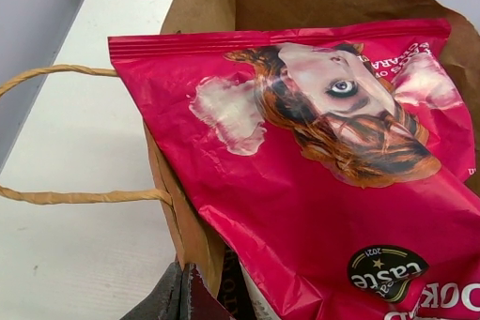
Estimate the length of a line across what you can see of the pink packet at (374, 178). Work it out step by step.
Actual span ≈ 12.9 cm
Edges: (205, 221), (474, 153)
Apparent span = √((474 − 205)² + (221 − 153)²) = 277 px
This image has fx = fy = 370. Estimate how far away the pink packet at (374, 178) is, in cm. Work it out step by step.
Depth = focal length × actual span / apparent span = 370 × 12.9 / 277 = 17.2 cm
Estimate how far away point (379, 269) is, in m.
0.16
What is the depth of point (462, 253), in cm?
14.4
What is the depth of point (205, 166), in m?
0.17
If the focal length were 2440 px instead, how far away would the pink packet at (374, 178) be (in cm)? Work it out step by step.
Depth = focal length × actual span / apparent span = 2440 × 12.9 / 277 = 113.6 cm
